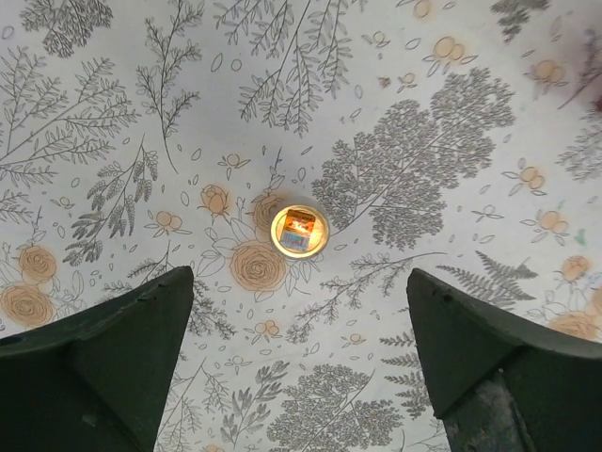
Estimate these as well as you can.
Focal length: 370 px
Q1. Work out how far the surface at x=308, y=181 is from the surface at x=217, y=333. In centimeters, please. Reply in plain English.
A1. Around 13.9 centimetres.

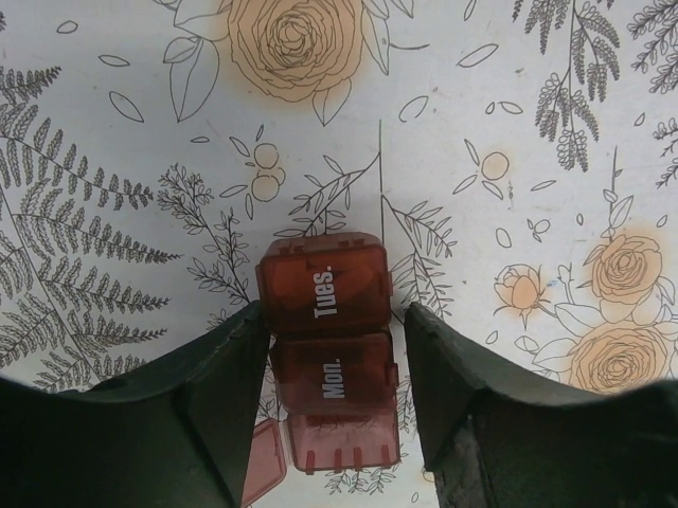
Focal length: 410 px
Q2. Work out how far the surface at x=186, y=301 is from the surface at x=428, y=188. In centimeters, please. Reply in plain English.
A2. Around 9.5 centimetres.

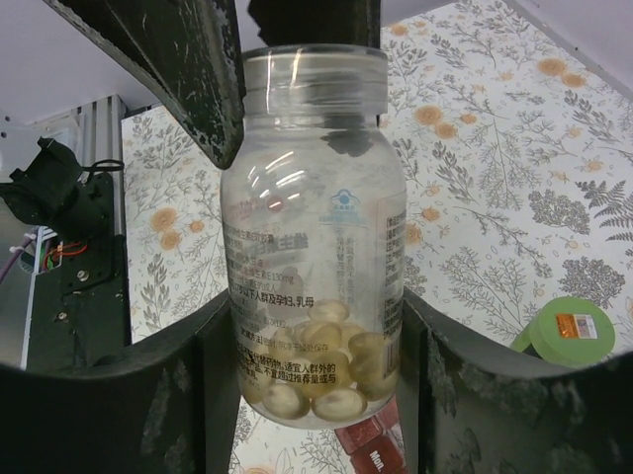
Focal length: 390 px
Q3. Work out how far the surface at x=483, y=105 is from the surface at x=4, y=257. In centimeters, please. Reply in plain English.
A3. Around 72.4 centimetres.

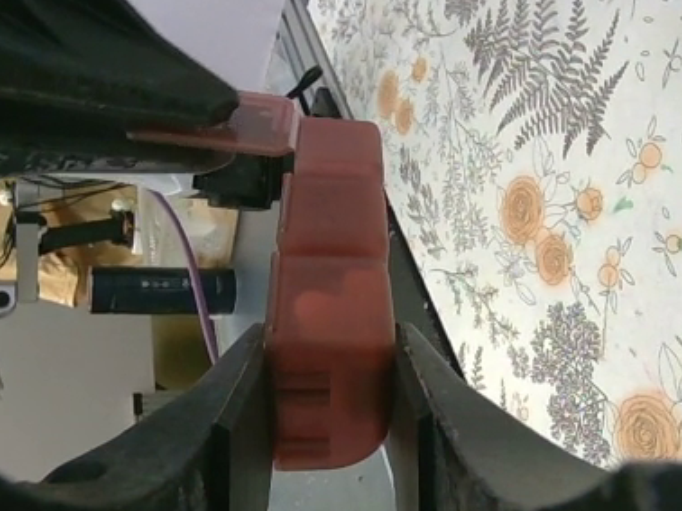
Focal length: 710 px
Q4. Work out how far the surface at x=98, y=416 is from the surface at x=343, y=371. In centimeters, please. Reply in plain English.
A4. Around 260.7 centimetres.

